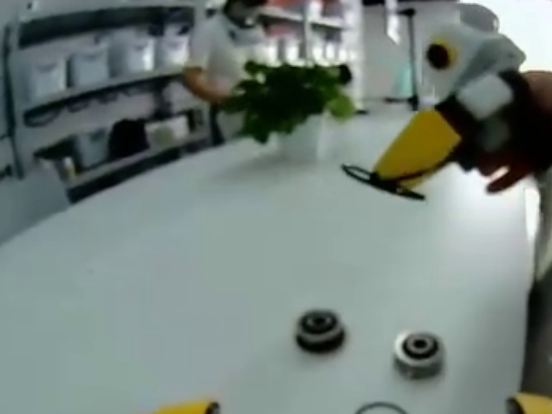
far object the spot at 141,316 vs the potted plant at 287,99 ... The potted plant at 287,99.
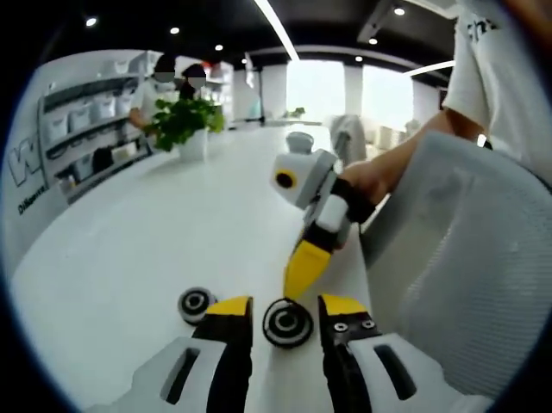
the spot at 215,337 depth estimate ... 6.3 cm.
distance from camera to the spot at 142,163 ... 87.1 cm.
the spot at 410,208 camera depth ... 19.2 cm.
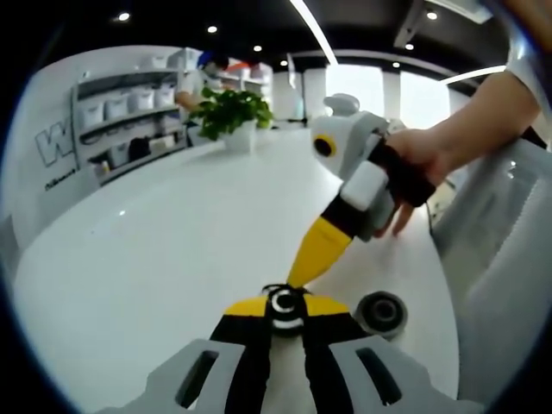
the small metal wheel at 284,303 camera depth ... 11.7 cm.
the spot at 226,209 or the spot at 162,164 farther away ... The spot at 162,164.
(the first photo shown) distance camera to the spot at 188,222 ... 62.1 cm.
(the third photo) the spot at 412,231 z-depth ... 20.7 cm.
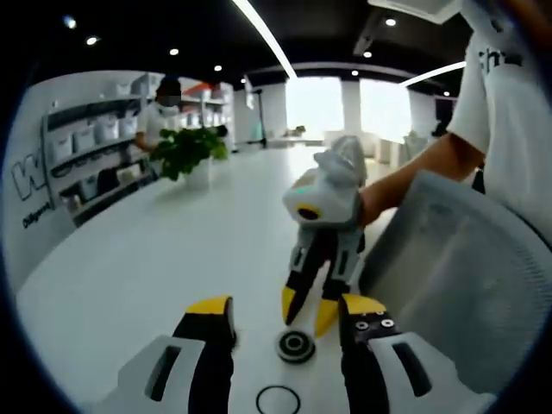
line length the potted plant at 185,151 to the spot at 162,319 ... 64.3 cm.
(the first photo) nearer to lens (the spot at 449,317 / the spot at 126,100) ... The spot at 449,317.
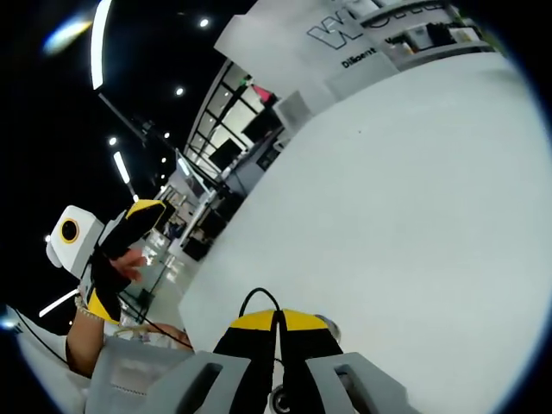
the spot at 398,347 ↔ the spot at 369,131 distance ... 41.2 cm.
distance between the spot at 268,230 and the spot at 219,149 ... 261.9 cm.
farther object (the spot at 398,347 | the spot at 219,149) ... The spot at 219,149.
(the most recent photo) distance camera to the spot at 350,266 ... 18.0 cm.
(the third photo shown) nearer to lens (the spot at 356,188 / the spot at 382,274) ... The spot at 356,188.
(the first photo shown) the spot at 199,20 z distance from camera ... 230.2 cm.
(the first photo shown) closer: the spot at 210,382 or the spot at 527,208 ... The spot at 210,382.
